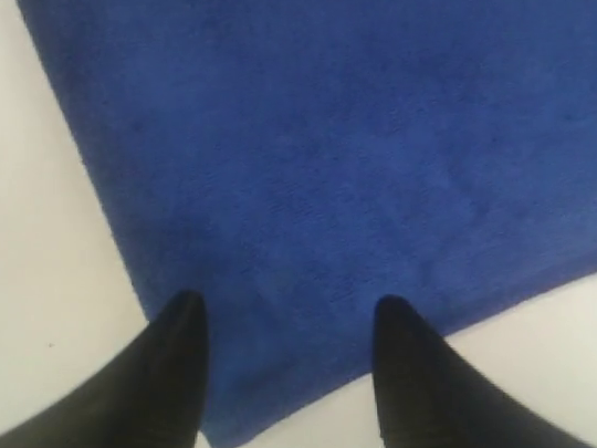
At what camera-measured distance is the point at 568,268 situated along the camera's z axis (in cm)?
15.4

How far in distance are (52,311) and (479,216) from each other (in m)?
0.115

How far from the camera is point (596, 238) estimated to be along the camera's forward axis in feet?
0.505

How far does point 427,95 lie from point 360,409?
87mm

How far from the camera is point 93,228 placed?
14.0 cm

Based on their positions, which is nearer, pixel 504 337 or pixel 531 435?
pixel 531 435

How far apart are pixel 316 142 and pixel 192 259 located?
0.045 m

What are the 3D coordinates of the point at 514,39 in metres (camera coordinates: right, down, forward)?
(0.058, -0.050, 0.146)

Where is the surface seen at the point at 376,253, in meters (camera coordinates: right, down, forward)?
(0.021, 0.008, 0.147)

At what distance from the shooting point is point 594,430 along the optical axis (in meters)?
0.160

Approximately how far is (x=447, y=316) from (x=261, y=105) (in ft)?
0.249

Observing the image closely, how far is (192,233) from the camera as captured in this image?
0.463ft

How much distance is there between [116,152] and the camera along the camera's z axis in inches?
5.42

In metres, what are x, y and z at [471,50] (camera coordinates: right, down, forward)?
(0.046, -0.047, 0.145)

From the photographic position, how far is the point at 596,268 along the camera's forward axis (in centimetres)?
15.5

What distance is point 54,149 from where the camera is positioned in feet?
0.452

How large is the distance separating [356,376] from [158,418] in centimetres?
7.8

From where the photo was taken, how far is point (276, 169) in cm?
14.2

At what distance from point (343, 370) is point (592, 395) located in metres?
0.071

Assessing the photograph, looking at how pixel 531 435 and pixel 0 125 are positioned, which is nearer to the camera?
pixel 531 435
